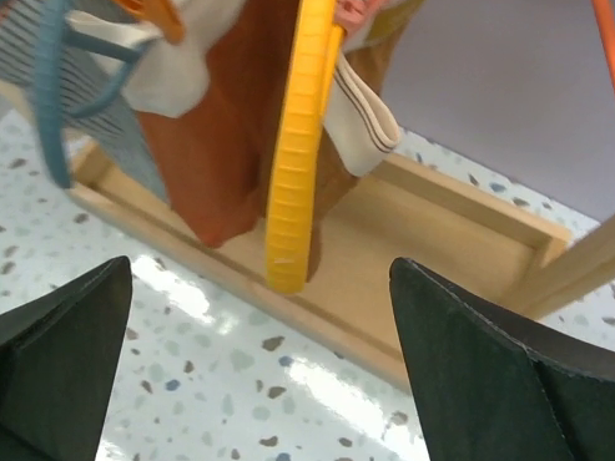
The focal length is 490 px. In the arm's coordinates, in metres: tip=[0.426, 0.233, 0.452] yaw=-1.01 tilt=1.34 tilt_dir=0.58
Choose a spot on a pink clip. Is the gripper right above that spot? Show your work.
Pink clip: at (356, 10)
Spot straight below the gripper: (292, 405)
Offset right in the image ≈ 0.042 m
Offset up in the image ≈ 0.131 m
Image right, in the arm's axes = (cos(yaw), sin(yaw)) = (cos(-1.01), sin(-1.01)) = (0.532, -0.847)
Image up, in the arm's axes = (-sin(yaw), cos(yaw)) = (0.847, 0.532)
Move = offset right · image right + offset up · image up = 0.042 · (0.532, -0.847) + 0.131 · (0.847, 0.532) = (0.133, 0.034) m
Goal = tip + move = (0.426, 0.233) + (0.133, 0.034) = (0.559, 0.267) m
Length of the move = √(0.133² + 0.034²) = 0.137 m
Lined up (within 0.02 m)? 0.137 ≥ 0.02, so no
